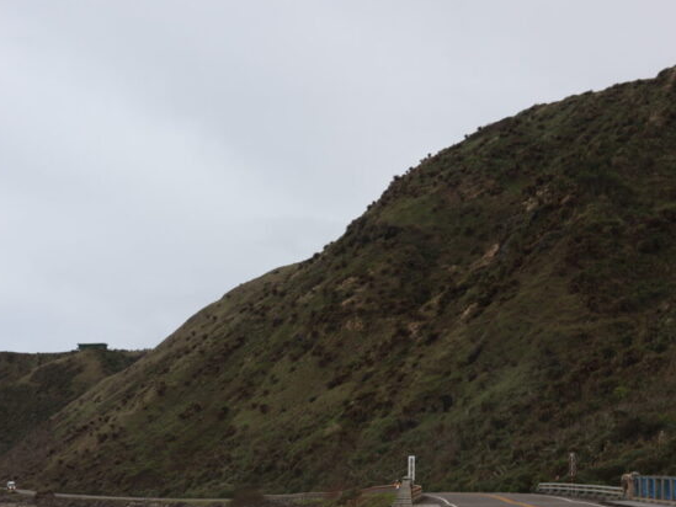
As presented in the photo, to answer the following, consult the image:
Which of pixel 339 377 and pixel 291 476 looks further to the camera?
pixel 339 377

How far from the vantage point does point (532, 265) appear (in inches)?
2645

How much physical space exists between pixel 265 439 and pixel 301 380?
8456mm

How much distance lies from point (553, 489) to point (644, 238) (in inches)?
1206

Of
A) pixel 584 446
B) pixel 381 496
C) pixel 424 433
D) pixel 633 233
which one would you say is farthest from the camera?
pixel 633 233

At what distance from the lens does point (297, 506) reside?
46.4 m

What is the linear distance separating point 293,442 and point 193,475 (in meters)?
10.4

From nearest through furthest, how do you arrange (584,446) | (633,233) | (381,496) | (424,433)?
(381,496)
(584,446)
(424,433)
(633,233)

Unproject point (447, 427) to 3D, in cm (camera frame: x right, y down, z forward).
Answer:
(732, 1180, 5417)

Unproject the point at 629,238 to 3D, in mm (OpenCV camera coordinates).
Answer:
(22634, -1056, 65240)

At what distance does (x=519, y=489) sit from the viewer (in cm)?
4494

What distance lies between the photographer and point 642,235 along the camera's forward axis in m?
65.2

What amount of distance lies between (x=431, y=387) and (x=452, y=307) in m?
12.2

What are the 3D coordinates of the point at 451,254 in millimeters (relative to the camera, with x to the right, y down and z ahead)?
(11064, 185, 80832)

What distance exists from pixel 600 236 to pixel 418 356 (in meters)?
17.0

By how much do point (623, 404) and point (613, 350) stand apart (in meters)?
6.72

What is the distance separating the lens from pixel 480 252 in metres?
78.2

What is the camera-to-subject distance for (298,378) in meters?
74.3

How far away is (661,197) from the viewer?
69668 millimetres

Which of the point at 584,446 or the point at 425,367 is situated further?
the point at 425,367

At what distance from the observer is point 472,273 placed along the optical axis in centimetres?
7362

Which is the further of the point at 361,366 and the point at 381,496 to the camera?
the point at 361,366

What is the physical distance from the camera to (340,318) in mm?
77604
